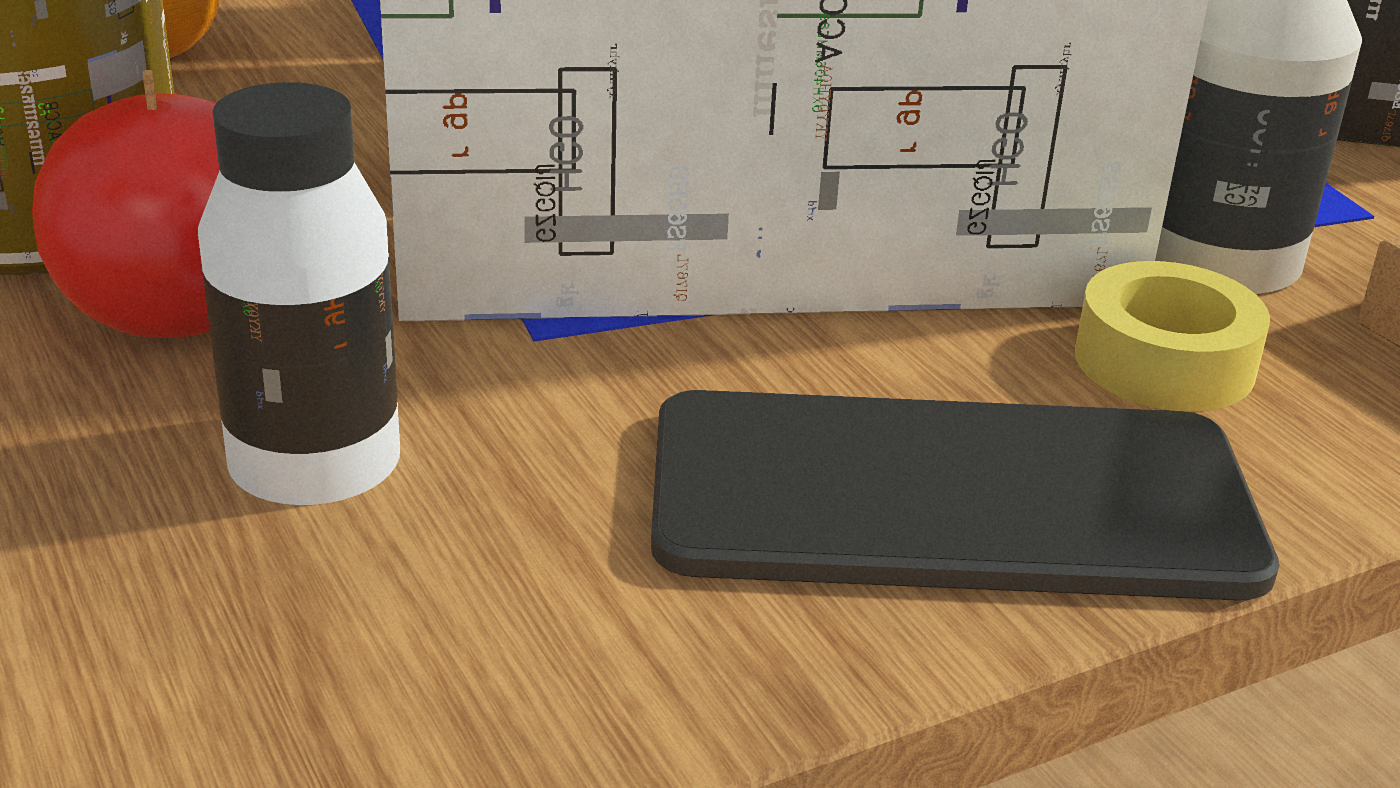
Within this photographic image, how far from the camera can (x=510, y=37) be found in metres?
0.453

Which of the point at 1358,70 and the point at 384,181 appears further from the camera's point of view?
the point at 1358,70

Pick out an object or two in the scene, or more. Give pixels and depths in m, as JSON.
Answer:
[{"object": "phone", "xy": [955, 496], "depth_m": 0.424}]

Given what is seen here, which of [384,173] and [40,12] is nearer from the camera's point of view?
[40,12]

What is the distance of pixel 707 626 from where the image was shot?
0.392 metres

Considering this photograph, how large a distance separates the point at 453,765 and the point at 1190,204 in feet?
0.947

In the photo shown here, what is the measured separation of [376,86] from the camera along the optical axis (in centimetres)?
63.7

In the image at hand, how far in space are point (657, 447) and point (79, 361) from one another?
0.162m

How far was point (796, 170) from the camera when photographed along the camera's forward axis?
1.586ft

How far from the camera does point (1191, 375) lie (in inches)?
18.47

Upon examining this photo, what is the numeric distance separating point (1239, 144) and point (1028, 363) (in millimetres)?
90

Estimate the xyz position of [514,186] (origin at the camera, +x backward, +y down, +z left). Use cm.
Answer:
(-47.6, -5.6, 5.0)

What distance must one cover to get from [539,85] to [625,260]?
5.8 cm

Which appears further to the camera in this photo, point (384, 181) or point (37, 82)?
point (384, 181)

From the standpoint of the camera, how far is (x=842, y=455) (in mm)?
436

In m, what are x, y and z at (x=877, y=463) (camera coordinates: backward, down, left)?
(-0.434, 0.017, -0.044)

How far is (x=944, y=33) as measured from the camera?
0.466m

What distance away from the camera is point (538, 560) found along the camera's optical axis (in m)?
0.410
